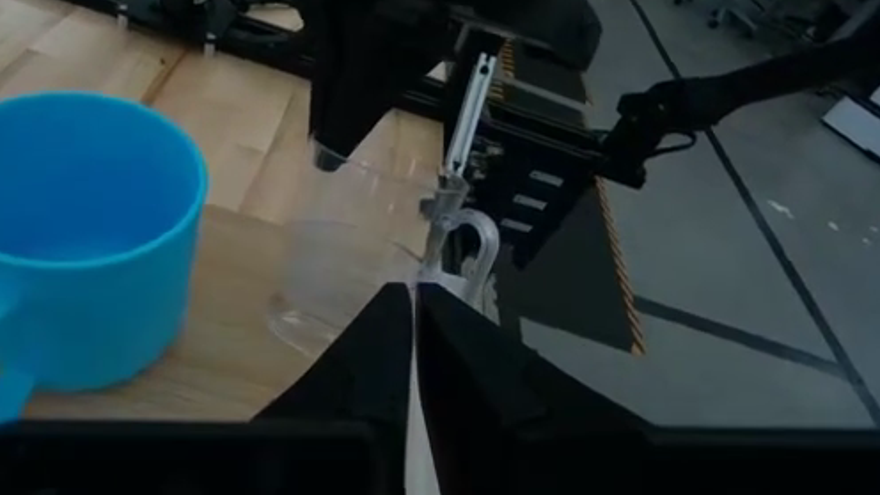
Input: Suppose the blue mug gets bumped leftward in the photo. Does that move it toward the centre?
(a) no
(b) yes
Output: (a) no
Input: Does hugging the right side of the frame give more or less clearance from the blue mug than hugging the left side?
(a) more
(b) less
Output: (a) more
